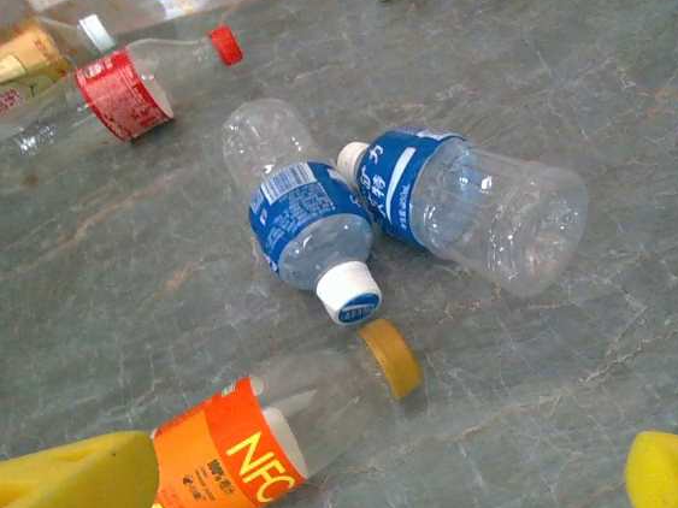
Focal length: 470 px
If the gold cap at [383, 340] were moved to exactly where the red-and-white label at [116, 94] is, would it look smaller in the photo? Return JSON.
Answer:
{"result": "yes"}
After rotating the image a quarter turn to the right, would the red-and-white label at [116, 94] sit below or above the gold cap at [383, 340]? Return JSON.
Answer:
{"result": "above"}
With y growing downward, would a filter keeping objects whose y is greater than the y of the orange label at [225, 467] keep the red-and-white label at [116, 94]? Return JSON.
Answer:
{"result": "no"}
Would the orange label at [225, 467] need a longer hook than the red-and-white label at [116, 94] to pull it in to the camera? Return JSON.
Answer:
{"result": "no"}
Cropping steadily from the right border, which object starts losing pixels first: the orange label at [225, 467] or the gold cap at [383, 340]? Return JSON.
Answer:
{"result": "the gold cap"}
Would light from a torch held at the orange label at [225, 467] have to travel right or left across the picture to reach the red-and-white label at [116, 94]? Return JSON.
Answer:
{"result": "left"}
